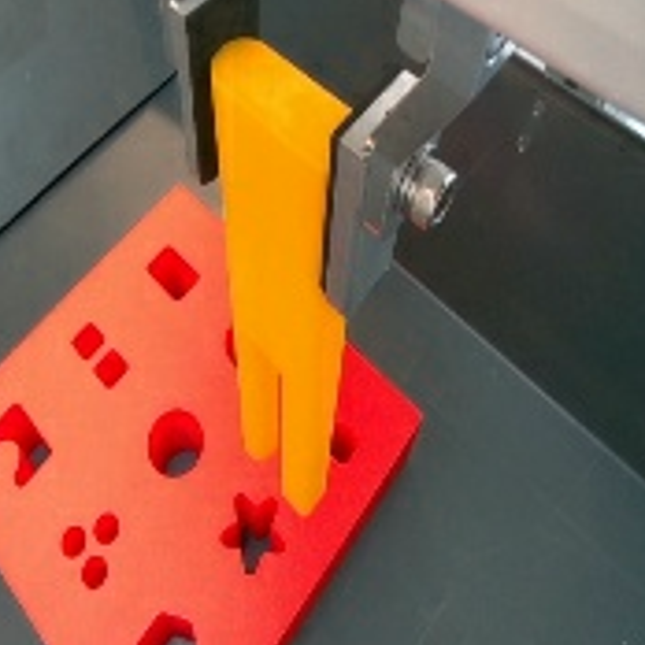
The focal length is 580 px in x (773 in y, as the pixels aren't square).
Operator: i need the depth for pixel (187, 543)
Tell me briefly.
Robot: It's 13 inches away.
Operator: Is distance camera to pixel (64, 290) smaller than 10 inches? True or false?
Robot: False
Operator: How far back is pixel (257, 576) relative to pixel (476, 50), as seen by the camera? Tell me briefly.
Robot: Pixel (257, 576) is 9 inches farther back.
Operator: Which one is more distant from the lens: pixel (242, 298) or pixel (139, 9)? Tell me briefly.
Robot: Probably pixel (139, 9).
